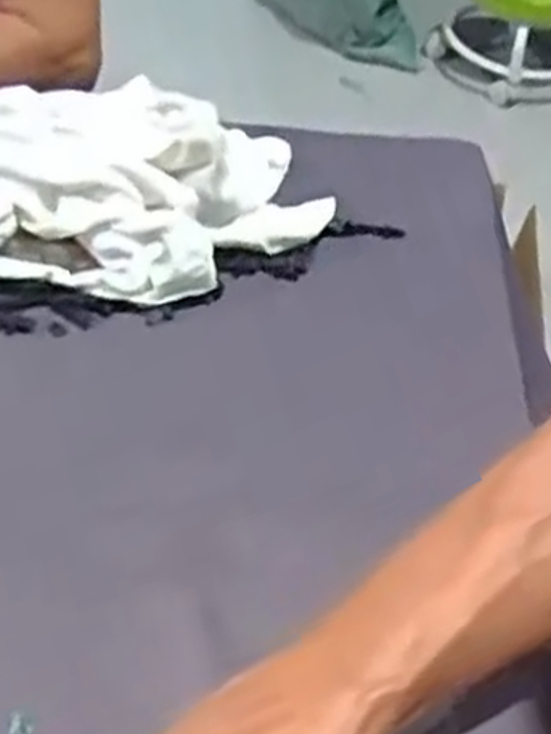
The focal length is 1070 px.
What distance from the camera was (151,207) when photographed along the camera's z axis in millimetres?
559

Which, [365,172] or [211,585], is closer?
[211,585]

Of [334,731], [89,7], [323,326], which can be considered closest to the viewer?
[334,731]

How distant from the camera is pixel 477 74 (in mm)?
1785

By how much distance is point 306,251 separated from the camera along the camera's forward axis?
1.954 ft

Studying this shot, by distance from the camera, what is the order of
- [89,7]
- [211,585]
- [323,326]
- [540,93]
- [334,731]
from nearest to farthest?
[334,731] < [211,585] < [323,326] < [89,7] < [540,93]

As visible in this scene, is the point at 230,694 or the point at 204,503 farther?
the point at 204,503

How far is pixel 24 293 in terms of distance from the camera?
55.0cm

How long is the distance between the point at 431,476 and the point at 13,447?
0.616ft

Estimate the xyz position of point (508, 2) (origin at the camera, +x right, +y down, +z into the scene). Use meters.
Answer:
(0.401, -0.628, 1.757)

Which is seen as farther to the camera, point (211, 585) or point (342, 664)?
point (211, 585)

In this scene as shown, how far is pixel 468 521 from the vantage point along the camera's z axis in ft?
1.20

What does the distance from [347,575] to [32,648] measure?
0.419 feet

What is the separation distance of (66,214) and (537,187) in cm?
139.4

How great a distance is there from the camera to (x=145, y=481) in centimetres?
48.5

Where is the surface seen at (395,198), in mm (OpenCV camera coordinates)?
(72, -100, 623)

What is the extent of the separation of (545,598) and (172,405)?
21.9cm

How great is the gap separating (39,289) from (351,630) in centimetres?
27.8

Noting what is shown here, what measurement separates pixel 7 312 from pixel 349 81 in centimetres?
150.3

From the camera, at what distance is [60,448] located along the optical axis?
1.599ft

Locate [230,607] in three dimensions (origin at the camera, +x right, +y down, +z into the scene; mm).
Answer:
(-17, 97, 454)

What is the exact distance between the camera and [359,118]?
6.454ft

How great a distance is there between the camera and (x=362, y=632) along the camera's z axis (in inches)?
13.43
